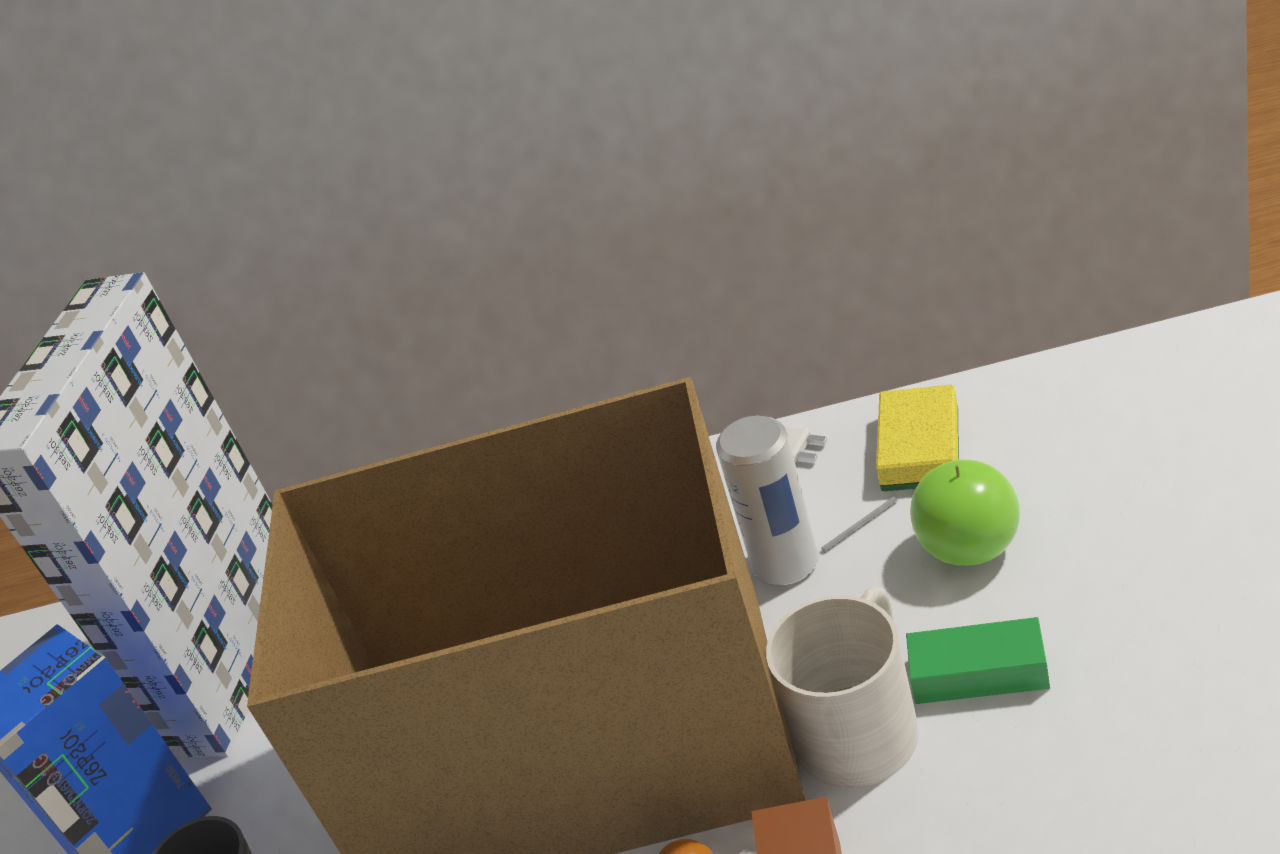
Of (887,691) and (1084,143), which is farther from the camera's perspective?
(1084,143)

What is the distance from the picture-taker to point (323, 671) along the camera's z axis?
3.465 ft

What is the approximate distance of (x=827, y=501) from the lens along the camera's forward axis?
124.4cm

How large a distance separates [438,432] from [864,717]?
829 mm

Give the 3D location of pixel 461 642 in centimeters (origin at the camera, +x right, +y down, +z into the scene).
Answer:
(-13.6, 16.4, 117.3)

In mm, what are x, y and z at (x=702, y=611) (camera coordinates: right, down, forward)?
(37, 108, 905)

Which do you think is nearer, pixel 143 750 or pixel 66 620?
pixel 143 750

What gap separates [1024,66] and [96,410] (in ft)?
3.027

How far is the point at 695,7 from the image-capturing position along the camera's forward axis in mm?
1426

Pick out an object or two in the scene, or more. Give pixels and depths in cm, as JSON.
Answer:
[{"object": "mug", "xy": [836, 660], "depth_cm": 107.0}, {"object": "can", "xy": [767, 499], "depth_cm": 112.4}]

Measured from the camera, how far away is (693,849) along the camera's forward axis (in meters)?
0.973

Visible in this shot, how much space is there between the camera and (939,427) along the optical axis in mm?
1236

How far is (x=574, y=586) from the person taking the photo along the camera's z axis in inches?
45.28

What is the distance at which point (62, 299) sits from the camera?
5.125 ft

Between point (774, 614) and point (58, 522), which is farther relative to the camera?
point (774, 614)

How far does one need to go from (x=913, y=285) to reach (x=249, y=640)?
31.20 inches

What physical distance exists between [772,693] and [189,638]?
46.6 centimetres

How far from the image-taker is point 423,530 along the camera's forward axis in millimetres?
1101
